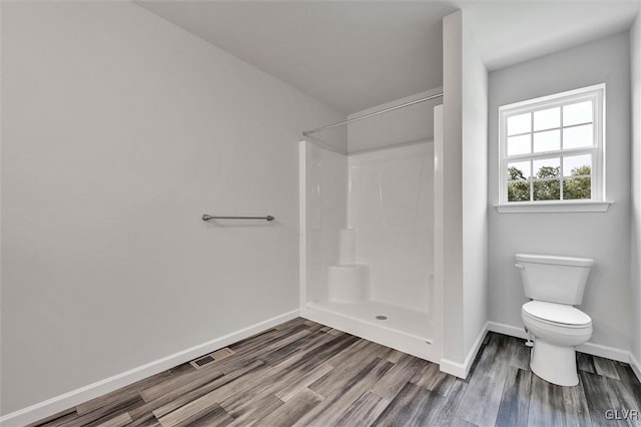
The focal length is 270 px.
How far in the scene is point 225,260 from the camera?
85.1 inches

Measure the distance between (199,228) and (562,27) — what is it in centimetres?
289

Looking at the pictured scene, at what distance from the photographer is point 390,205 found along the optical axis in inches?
120

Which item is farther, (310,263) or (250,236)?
(310,263)

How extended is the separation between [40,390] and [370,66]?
3.01 meters

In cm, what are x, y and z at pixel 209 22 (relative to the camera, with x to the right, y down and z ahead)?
(-75, -129, 186)

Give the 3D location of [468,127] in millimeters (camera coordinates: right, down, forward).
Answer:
(1004, -582, 1867)

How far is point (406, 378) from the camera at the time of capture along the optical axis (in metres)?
1.71

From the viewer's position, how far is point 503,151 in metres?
2.45

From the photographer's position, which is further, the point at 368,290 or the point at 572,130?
the point at 368,290

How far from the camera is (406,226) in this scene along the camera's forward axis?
2.94 meters

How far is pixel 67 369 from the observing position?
1455 millimetres

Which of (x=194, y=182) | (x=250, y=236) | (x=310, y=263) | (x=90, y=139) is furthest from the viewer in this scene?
(x=310, y=263)

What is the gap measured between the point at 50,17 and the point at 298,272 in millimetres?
2396

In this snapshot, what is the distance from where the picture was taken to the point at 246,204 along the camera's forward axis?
7.61 feet

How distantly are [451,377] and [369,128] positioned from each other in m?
2.57

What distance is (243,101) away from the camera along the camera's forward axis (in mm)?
2307

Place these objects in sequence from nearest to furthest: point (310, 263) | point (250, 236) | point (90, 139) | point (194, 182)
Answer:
point (90, 139) → point (194, 182) → point (250, 236) → point (310, 263)

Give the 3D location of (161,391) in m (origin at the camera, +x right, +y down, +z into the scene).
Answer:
(-0.92, 1.03, 1.59)

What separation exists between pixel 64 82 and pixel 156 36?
0.64 meters

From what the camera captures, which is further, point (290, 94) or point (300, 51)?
point (290, 94)

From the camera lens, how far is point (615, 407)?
57.6 inches

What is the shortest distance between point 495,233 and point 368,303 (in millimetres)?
1390
